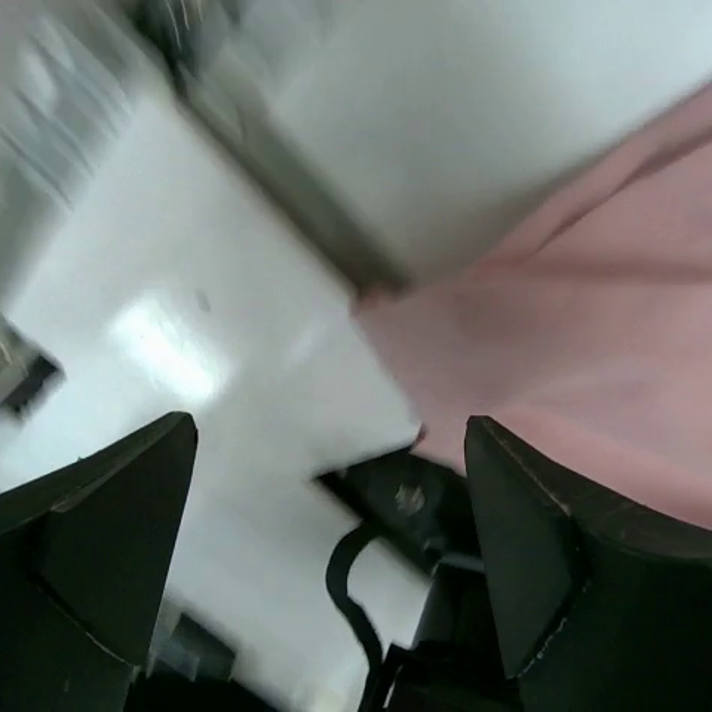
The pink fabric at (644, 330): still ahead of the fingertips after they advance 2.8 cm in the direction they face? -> yes
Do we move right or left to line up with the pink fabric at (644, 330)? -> right
